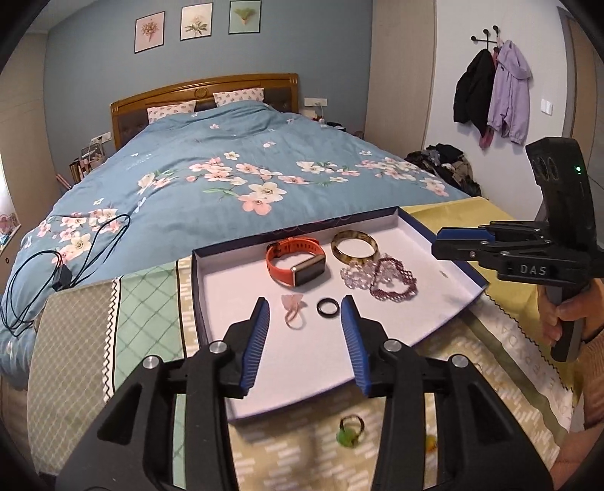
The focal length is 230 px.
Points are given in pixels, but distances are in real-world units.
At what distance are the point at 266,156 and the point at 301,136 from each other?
0.43m

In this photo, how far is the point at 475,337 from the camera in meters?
0.19

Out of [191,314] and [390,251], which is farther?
[390,251]

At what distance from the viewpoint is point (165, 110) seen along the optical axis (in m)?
1.43

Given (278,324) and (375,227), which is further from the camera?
(375,227)

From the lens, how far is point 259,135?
119.7 cm

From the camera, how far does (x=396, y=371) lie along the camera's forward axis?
0.206 ft

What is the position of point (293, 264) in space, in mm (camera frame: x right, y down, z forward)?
(-14, 24, 270)

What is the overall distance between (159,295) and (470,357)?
338mm

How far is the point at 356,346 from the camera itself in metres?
0.08

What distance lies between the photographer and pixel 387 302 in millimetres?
229

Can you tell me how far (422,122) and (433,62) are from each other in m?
0.59

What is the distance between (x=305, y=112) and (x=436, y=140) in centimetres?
130.5

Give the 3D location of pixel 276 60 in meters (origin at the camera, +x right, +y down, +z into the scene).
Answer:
(-0.267, -1.728, 1.688)

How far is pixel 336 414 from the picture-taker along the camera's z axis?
14.1 centimetres

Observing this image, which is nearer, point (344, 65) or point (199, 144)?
point (199, 144)

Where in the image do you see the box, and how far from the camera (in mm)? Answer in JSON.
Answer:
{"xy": [434, 277], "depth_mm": 259}

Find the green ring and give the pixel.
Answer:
(350,431)

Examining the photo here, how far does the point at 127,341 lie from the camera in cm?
16.7
